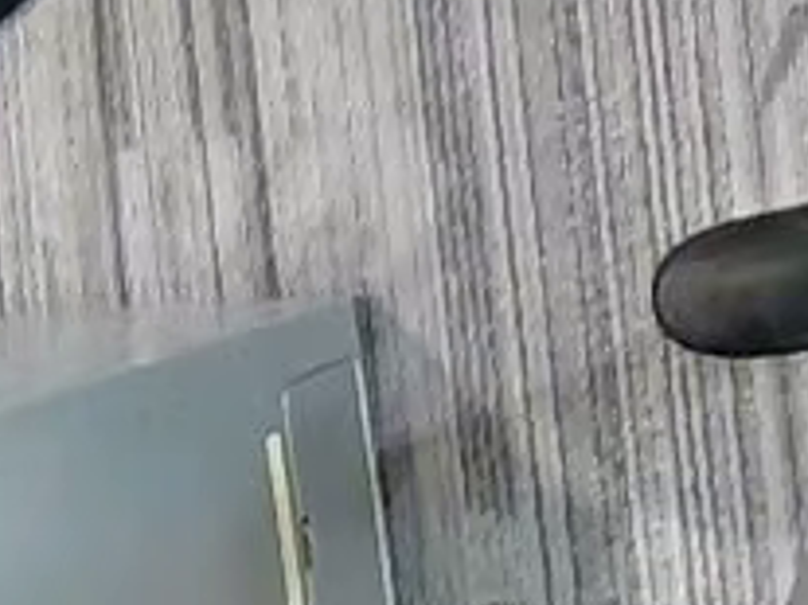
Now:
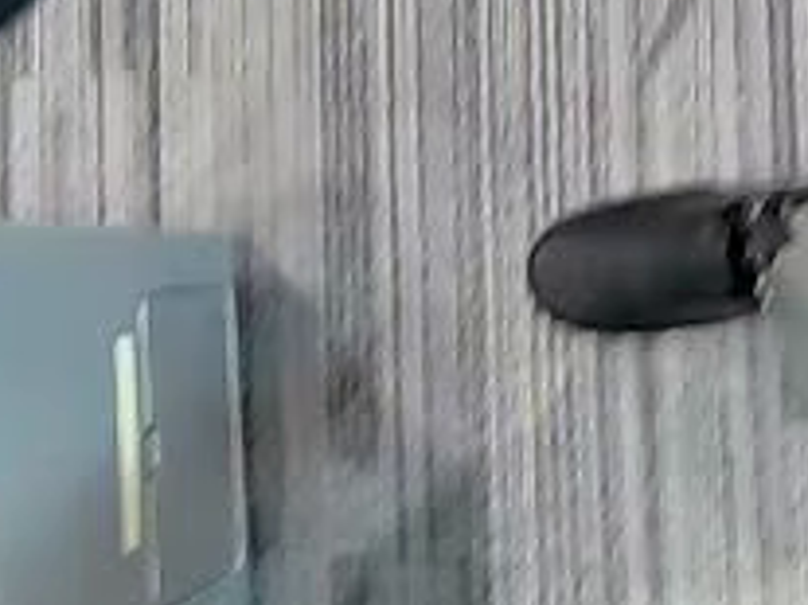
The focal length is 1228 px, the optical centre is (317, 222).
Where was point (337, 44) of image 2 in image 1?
[440, 95]
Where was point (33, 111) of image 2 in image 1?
[139, 182]
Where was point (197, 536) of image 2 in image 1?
out of view
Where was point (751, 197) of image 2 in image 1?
out of view
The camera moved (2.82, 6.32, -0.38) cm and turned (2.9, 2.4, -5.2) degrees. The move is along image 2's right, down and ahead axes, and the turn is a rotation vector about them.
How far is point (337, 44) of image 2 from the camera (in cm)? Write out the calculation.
In image 1: (440, 95)
Lens distortion: small
Without the rotation = (440, 95) rotated by (-2.9, -2.4, 5.2) degrees = (396, 167)
Shift in y = 167 - 44 = 123 px
Pixels from centre = 167 - 222 = -55 px
Depth = (focal length * move down - pixels from centre * move ahead) / shift = (1228 * 6.32 - (-55) * (-0.38)) / 123 = (7760.96 - 20.9) / 123 = 7740.06 / 123 = 62.9 cm
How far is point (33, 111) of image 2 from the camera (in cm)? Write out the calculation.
In image 1: (139, 182)
Lens distortion: small
Without the rotation = (139, 182) rotated by (-2.9, -2.4, 5.2) degrees = (88, 226)
Shift in y = 226 - 111 = 115 px
Pixels from centre = 226 - 222 = 4 px
Depth = (focal length * move down - pixels from centre * move ahead) / shift = (1228 * 6.32 - 4 * (-0.38)) / 115 = (7760.96 - (-1.52)) / 115 = 7762.48 / 115 = 67.5 cm
